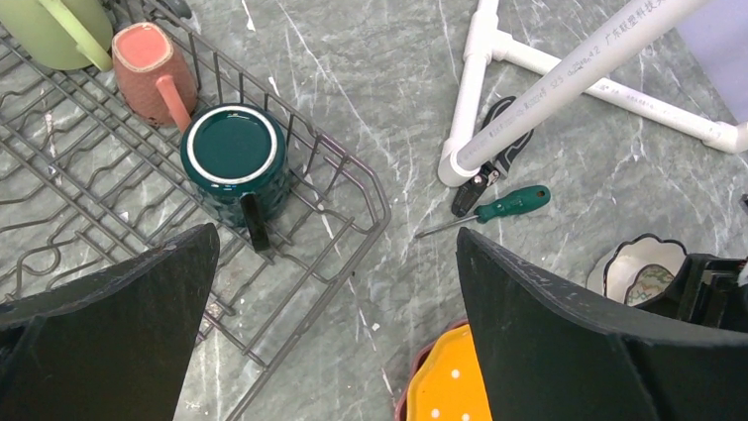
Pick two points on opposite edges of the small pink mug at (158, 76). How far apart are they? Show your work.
Actual size ≈ 6.3 cm
Opposite edges: (122, 95), (186, 63)
Apparent size = √((186 - 122)² + (95 - 63)²) = 72 px
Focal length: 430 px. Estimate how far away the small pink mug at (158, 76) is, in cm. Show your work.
Depth = focal length × actual size / apparent size = 430 × 6.3 / 72 = 37.6 cm
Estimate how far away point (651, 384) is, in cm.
5.4
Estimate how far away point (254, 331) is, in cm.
38.8
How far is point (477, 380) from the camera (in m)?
0.381
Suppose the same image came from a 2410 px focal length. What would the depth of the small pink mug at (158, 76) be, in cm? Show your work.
Depth = focal length × actual size / apparent size = 2410 × 6.3 / 72 = 210.9 cm
